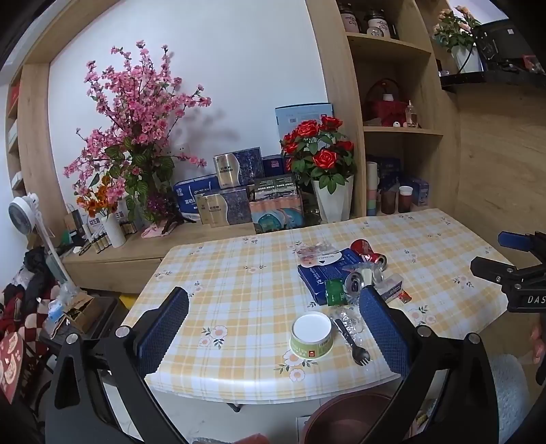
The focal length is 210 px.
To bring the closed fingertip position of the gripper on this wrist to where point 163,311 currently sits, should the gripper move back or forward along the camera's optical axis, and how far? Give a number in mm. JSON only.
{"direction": "back", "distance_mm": 48}

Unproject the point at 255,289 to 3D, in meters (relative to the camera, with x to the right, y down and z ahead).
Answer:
(-0.041, 0.159, 0.516)

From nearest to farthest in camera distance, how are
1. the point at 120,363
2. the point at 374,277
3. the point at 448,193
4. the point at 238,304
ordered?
the point at 120,363 → the point at 374,277 → the point at 238,304 → the point at 448,193

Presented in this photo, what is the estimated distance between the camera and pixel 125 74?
59.9 cm

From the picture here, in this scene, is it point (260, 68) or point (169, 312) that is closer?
point (169, 312)

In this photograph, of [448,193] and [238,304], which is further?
[448,193]

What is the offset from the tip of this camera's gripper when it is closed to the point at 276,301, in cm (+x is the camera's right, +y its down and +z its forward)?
(1.2, 13.8, 33.9)

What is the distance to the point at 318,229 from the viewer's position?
75.2 centimetres

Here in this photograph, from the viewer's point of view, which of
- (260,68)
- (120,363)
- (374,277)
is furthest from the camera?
(260,68)

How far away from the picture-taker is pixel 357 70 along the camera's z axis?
77.4 centimetres

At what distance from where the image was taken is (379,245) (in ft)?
1.945

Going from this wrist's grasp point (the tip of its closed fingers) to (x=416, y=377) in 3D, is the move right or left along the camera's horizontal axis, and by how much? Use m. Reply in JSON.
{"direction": "right", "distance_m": 0.047}

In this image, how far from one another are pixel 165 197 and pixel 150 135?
1.146 ft

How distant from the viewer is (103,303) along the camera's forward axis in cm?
79.4

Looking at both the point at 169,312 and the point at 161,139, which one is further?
the point at 161,139

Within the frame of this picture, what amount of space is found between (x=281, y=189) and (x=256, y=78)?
0.593 metres

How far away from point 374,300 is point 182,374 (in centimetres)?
39.6

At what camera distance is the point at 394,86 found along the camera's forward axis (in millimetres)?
745

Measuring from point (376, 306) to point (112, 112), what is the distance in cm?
106.9

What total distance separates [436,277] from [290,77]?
1037 millimetres

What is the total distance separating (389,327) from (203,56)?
4.108ft

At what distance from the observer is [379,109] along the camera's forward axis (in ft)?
2.501

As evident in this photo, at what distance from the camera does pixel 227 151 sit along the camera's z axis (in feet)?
3.392

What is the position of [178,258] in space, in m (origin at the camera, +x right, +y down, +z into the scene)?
(-0.343, 0.114, 0.717)

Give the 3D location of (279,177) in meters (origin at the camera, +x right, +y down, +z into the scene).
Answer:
(0.037, -0.219, 0.911)

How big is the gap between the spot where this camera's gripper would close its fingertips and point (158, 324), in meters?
0.075

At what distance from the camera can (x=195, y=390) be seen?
0.941 feet
